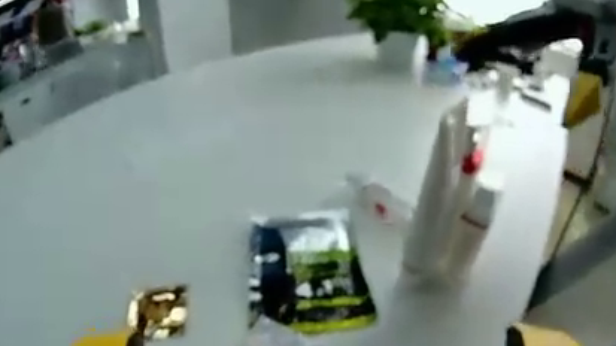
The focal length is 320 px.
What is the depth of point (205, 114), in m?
0.655
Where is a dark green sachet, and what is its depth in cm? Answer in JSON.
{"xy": [315, 272], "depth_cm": 31.3}
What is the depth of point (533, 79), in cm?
102.2
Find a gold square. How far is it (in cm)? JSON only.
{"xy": [160, 310], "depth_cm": 27.3}
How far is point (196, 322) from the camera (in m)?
0.266
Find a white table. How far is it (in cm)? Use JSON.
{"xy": [149, 173], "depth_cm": 46.9}
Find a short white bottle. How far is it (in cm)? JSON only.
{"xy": [476, 230], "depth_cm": 25.5}
